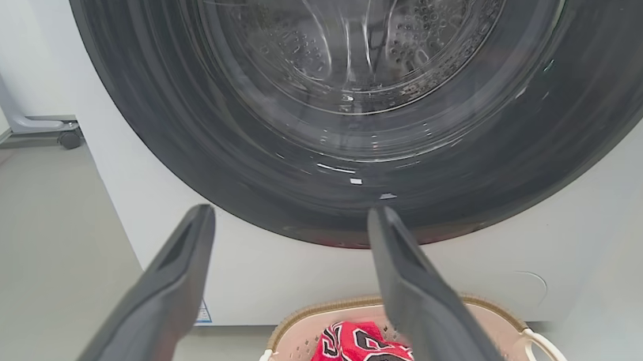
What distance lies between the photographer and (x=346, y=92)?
0.40m

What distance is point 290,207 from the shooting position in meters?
0.38

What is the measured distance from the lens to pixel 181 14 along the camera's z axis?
309 mm

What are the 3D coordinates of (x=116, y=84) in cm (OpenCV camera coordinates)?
(-16.8, -7.9, 30.5)

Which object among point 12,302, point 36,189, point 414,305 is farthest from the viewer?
point 36,189

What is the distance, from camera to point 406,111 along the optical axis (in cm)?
39.8

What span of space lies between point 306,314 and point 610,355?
0.42 meters

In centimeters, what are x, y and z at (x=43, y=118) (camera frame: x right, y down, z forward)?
(-73.0, -16.2, 96.7)

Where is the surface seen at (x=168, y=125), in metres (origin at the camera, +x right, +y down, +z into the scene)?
(-0.136, -0.048, 0.337)

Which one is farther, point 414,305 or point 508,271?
point 508,271

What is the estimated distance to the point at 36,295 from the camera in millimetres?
622

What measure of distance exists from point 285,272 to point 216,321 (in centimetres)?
15.3

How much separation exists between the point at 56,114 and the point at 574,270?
1.14m

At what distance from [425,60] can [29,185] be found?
91.3 cm

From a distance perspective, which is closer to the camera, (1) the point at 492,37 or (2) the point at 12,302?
(1) the point at 492,37

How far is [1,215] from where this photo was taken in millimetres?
769

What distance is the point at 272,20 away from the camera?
35.3 centimetres

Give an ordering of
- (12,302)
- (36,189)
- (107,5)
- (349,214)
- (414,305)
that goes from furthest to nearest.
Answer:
(36,189)
(12,302)
(349,214)
(107,5)
(414,305)

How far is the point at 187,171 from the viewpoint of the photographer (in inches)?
14.41

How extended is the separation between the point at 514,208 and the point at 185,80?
319 millimetres

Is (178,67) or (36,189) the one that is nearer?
(178,67)

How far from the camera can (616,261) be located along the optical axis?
67.0 cm

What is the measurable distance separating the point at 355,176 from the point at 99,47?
249 mm
